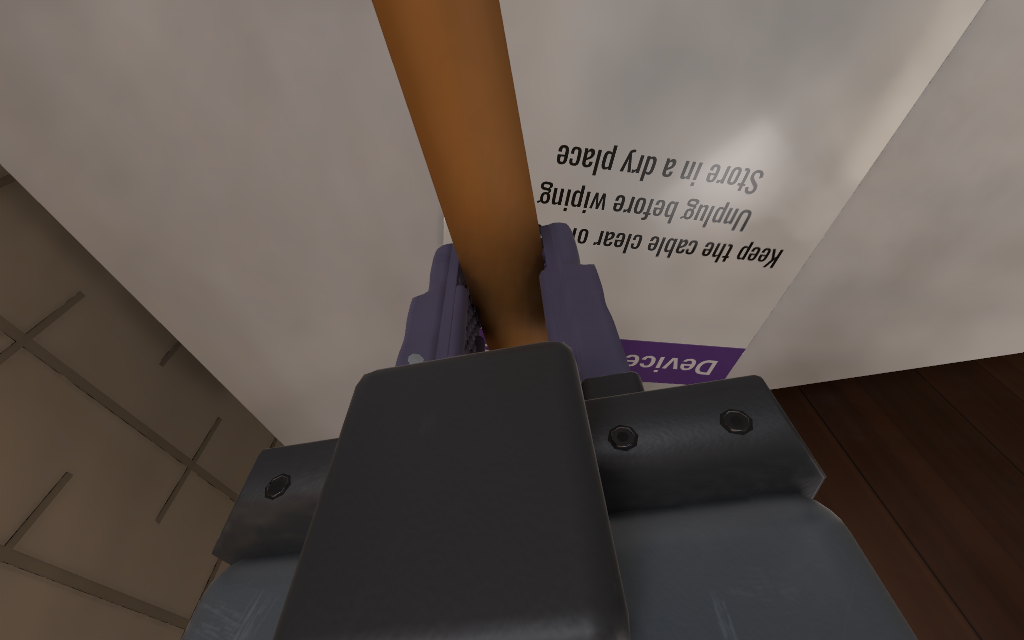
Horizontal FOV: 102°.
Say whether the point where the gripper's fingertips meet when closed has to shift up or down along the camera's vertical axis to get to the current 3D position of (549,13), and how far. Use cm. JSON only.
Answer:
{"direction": "up", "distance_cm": 18.5}

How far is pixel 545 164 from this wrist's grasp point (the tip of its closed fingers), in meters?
0.217

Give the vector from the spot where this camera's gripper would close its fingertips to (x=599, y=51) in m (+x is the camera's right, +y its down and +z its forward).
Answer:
(0.063, -0.169, 0.136)

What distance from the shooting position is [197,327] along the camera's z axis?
45.0 cm

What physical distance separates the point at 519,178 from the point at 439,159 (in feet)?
0.072

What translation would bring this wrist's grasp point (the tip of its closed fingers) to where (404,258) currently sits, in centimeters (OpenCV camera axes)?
(-10.3, -3.9, 24.5)

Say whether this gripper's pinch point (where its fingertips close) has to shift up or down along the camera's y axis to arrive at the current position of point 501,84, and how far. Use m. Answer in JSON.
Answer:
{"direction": "up", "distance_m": 0.035}

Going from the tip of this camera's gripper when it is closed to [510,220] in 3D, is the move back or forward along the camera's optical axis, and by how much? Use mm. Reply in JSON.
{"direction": "back", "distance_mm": 40}

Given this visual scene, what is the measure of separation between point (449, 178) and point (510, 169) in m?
0.016

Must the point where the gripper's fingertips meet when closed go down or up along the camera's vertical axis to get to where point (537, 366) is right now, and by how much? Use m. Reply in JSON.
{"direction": "down", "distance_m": 0.027}

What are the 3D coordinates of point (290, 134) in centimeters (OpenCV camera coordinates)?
(-17.4, -14.6, 32.5)

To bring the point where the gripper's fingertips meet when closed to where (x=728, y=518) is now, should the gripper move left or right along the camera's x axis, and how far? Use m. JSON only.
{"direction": "right", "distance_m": 0.030}

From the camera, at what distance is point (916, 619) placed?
50.6 centimetres

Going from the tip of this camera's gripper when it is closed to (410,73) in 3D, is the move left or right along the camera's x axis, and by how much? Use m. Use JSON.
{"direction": "left", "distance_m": 0.022}

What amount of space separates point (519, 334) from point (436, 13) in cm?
9.1

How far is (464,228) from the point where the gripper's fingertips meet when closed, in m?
0.041

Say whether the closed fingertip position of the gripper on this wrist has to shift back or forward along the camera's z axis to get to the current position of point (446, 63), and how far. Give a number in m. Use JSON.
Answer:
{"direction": "back", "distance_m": 0.066}

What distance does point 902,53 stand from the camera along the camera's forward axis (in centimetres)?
29.9

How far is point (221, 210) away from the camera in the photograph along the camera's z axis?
0.364m

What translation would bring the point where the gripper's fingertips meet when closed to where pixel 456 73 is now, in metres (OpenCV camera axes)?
(-0.011, -0.034, -0.065)
